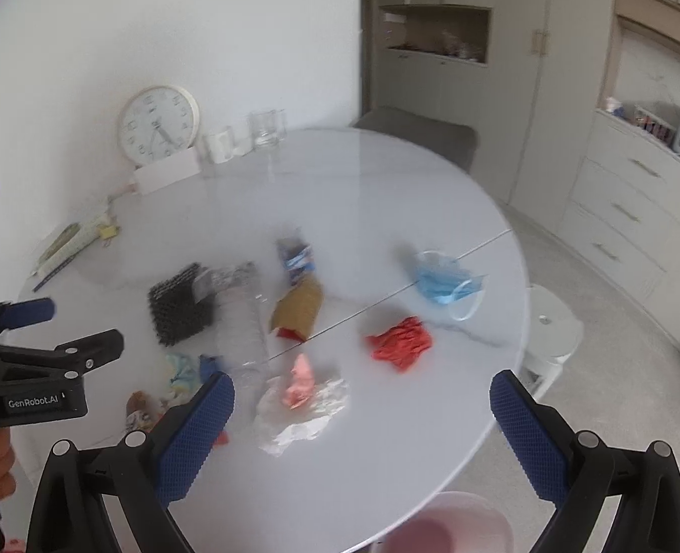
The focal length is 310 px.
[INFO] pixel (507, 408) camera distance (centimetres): 8.7
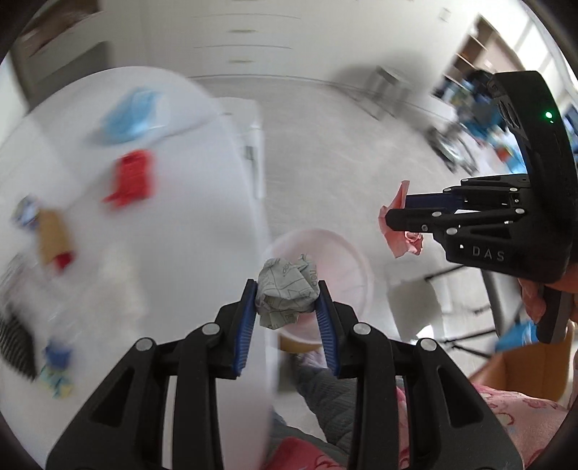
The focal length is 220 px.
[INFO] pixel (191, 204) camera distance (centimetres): 23.3
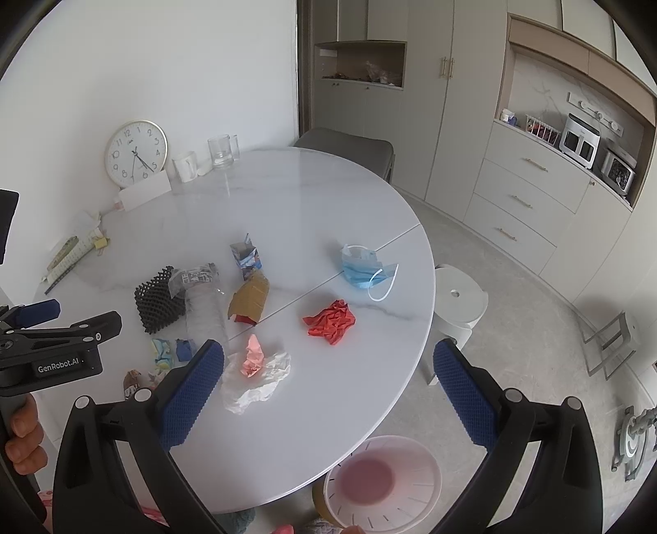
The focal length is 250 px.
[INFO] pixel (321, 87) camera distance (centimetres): 221.1
